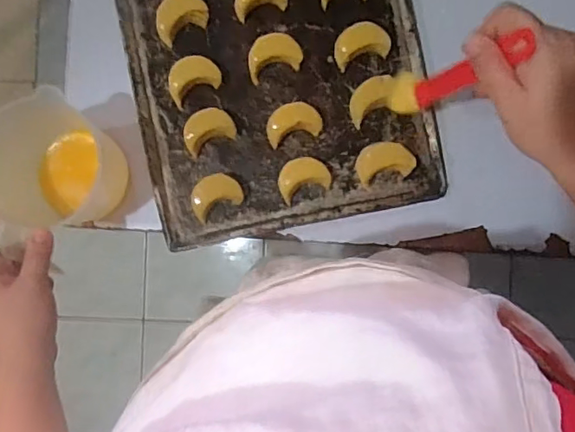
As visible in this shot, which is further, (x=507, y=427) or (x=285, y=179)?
(x=285, y=179)

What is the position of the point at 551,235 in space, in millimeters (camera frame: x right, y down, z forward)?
(302, 22, 615)

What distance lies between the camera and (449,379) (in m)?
0.216

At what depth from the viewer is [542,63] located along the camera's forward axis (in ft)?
1.211

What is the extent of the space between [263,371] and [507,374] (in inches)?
4.84

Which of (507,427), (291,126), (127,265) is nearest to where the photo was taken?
(507,427)

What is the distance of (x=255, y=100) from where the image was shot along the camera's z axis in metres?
0.636

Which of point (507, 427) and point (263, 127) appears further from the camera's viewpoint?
point (263, 127)

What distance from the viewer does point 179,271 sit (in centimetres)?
142.0

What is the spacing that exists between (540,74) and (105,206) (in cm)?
47.1

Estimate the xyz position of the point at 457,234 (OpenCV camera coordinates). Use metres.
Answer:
(0.198, 0.022, 0.626)

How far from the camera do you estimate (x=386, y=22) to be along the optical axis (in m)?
0.628

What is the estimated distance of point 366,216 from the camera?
624 mm

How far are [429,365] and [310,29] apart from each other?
0.499m

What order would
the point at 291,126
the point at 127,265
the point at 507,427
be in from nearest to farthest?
the point at 507,427 → the point at 291,126 → the point at 127,265

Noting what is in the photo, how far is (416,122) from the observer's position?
0.621 metres

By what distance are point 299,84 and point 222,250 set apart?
0.869 meters

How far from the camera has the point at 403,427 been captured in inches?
7.91

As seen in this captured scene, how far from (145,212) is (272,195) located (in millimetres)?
148

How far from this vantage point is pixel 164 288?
1410 mm

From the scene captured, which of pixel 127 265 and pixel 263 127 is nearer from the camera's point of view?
pixel 263 127

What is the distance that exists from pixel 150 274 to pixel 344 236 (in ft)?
2.911

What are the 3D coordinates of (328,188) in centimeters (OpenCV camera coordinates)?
(4.8, -3.2, 62.3)
